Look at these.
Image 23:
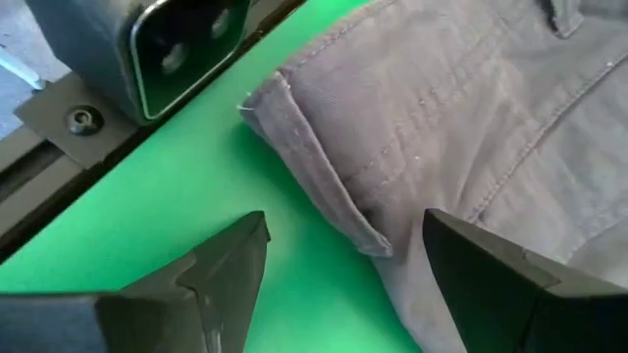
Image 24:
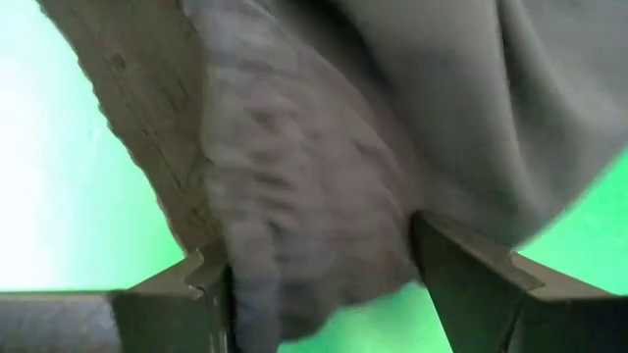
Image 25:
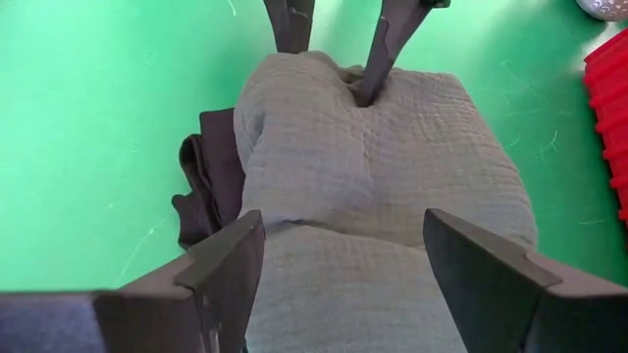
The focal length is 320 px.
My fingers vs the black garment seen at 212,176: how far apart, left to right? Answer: 0.070 m to the left
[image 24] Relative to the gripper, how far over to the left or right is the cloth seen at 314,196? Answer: 0.010 m to the left
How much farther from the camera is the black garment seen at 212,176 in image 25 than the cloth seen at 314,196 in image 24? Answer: 0.092 m
